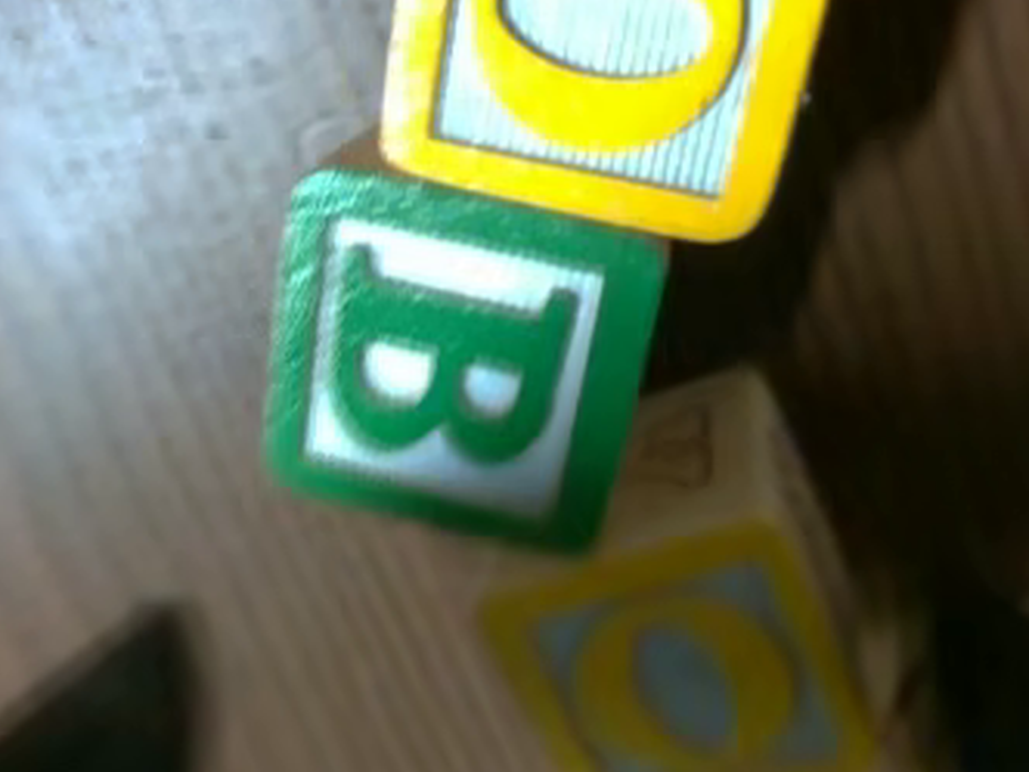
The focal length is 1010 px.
the green block @ (466, 302), width
(A) 14mm
(B) 30mm

B

Need depth of the green block @ (466, 302) from the camera.
(A) 50mm
(B) 79mm

B

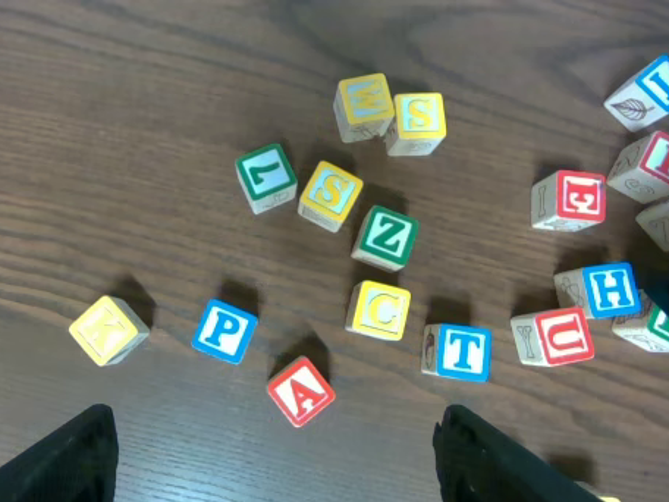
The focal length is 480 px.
the green cube @ (383, 244), width
(A) 31mm
(B) 17mm

A

Need depth of the green cube @ (383, 244) from the camera.
(A) 187mm
(B) 285mm
(C) 435mm
(D) 662mm

B

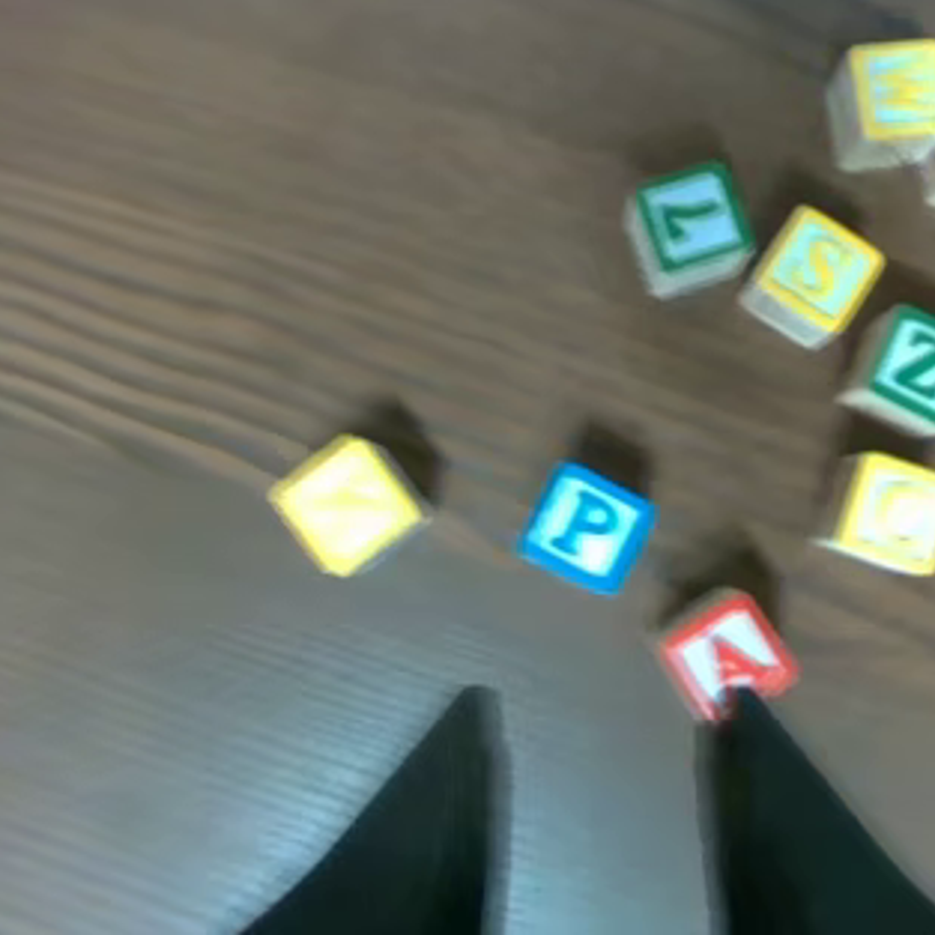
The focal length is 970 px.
Need depth of the yellow cube @ (345, 500) from the camera.
(A) 132mm
(B) 284mm
(C) 612mm

B

